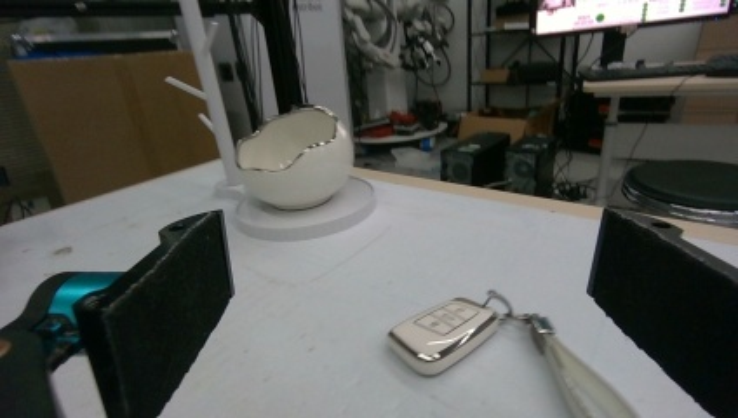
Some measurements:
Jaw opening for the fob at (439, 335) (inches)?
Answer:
about 1.4 in
